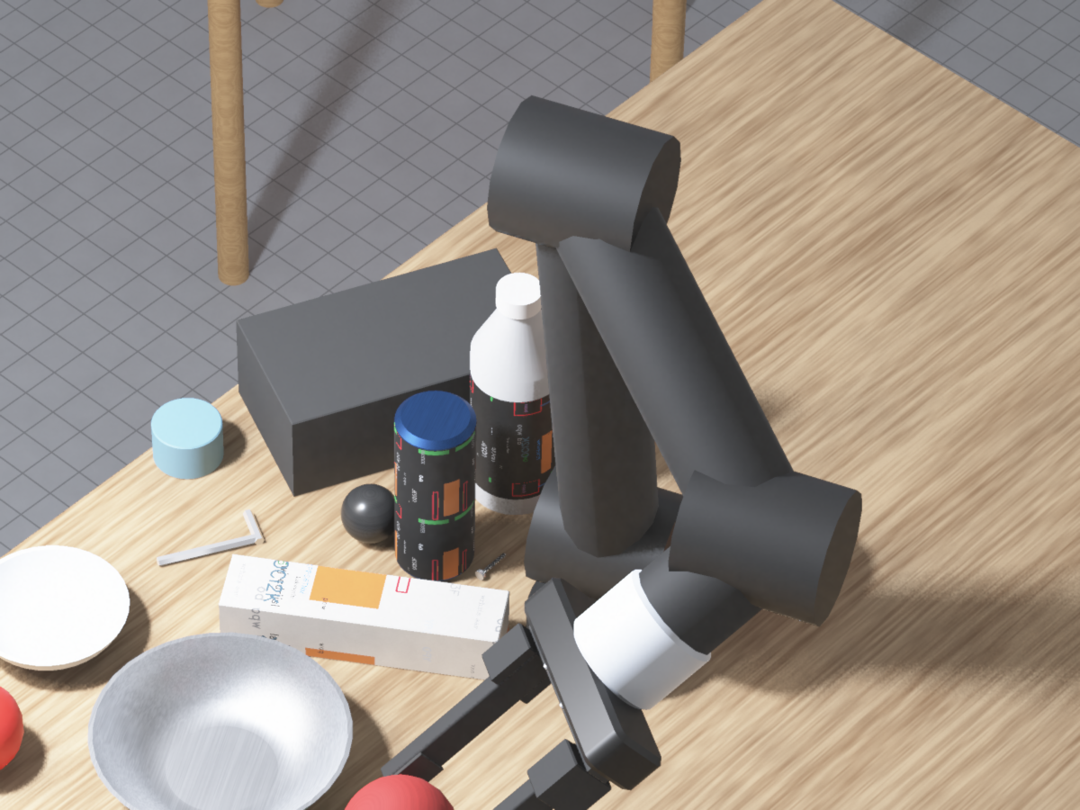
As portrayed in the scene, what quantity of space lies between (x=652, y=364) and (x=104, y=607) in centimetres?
57.0

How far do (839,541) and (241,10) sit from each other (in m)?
1.987

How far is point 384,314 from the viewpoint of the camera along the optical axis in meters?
3.290

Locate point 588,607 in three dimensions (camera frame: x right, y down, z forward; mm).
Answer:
(28, 119, 2847)

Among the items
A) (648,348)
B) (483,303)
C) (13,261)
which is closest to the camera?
(648,348)

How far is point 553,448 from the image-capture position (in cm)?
323.1

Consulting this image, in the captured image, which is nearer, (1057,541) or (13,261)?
(1057,541)

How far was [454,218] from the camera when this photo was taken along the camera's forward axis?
174.62 inches

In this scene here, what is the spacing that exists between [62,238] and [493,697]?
64.63 inches

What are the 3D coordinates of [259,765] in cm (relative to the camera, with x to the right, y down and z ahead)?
(-17.9, 23.0, 309.8)

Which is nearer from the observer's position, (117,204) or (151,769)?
(151,769)

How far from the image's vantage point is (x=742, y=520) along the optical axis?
2736mm

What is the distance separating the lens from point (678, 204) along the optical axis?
347.5 centimetres

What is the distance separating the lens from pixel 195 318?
14.233 ft

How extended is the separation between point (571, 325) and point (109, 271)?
61.81 inches

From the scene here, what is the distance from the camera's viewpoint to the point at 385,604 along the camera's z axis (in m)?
3.148

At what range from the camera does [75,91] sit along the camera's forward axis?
178.94 inches
